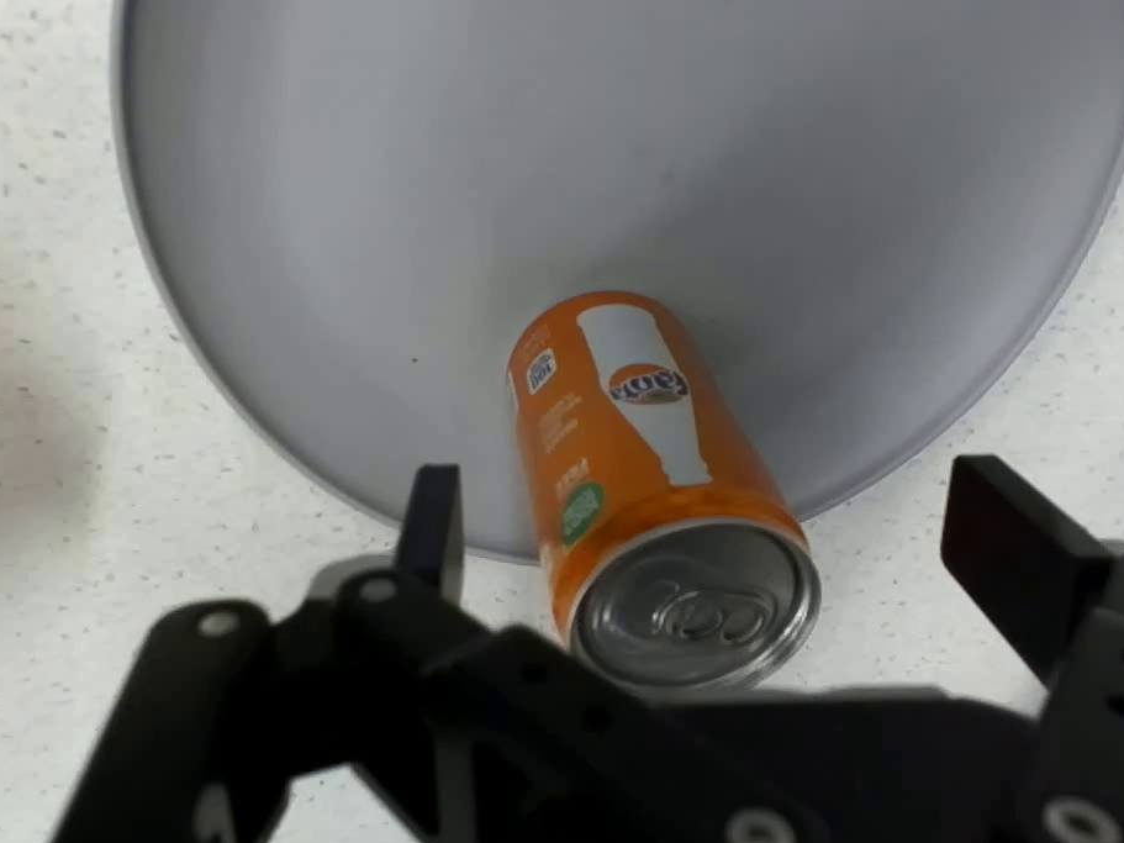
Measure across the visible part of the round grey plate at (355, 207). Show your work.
Actual size ≈ 26.3 cm
Opposite edges: (147, 260), (1081, 260)
Size in the image = 1081 - 147 = 934 px
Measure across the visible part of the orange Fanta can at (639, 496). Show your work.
Actual size ≈ 5.3 cm
Opposite edges: (532, 520), (765, 469)
Size in the image = √((765 - 532)² + (520 - 469)²) = 239 px
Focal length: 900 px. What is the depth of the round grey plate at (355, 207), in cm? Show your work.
Depth = focal length · actual size / size in the image = 900 · 26.3 / 934 = 25.3 cm
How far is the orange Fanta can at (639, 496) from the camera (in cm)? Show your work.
Depth = focal length · actual size / size in the image = 900 · 5.3 / 239 = 20.0 cm
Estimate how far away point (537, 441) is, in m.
0.221
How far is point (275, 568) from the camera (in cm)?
29.8
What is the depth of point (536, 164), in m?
0.241
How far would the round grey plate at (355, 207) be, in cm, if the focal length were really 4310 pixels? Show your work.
Depth = focal length · actual size / size in the image = 4310 · 26.3 / 934 = 121.4 cm
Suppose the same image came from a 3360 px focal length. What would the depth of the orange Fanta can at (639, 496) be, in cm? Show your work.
Depth = focal length · actual size / size in the image = 3360 · 5.3 / 239 = 74.5 cm
